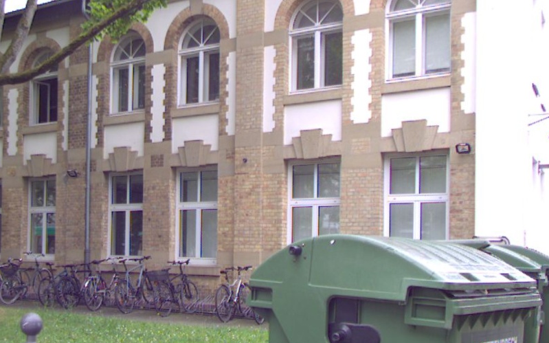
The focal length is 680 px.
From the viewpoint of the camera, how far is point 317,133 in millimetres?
14822

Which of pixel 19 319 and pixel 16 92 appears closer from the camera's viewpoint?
pixel 19 319

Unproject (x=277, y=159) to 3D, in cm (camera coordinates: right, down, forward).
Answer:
(5, -24, 1521)

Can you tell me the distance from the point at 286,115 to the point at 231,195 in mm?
2100

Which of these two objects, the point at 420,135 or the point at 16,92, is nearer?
the point at 420,135

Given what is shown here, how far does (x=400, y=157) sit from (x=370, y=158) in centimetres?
79

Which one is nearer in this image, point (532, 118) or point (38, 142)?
point (532, 118)

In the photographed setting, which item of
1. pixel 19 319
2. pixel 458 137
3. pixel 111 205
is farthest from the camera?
pixel 111 205

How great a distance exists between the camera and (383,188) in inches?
562

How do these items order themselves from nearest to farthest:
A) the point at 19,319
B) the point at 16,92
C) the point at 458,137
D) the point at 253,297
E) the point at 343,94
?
the point at 253,297
the point at 19,319
the point at 458,137
the point at 343,94
the point at 16,92

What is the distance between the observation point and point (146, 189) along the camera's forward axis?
1657cm

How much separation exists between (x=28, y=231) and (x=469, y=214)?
37.9 ft

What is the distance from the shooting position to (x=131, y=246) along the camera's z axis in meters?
20.2

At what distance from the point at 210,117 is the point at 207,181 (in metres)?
1.59

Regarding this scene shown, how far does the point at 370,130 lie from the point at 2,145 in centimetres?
1052

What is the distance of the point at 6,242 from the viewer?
18.4m

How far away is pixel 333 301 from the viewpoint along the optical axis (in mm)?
3239

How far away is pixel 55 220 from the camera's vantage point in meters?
17.6

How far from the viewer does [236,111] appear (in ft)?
51.2

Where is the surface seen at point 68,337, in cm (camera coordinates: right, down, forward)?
(-264, 205, 838)

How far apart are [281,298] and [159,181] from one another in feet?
43.9

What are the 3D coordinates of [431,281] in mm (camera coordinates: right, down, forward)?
(640, 444, 2967)

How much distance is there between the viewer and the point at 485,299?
3.11m
